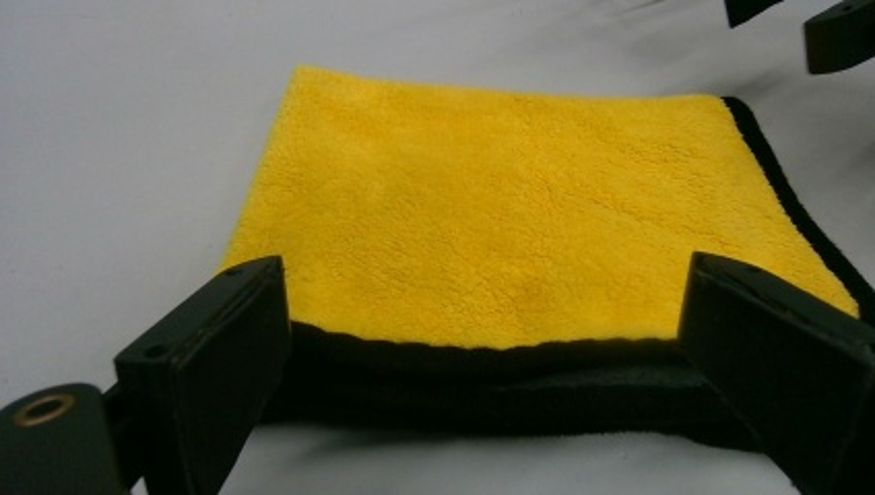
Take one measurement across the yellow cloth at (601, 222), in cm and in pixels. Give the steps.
Physical size ≈ 20.9 cm
Endpoints: (249, 198), (800, 236)
Size in the image = sqrt((800 - 249)^2 + (236 - 198)^2) = 552 px
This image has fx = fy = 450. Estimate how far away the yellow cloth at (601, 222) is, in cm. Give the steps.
Distance from the camera = focal length * physical size / size in the image = 450 * 20.9 / 552 = 17.0 cm
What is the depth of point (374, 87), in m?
0.212
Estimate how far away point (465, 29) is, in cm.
27.7
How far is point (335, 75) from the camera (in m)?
0.215
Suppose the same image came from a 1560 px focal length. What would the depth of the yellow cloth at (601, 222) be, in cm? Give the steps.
Distance from the camera = focal length * physical size / size in the image = 1560 * 20.9 / 552 = 59.1 cm
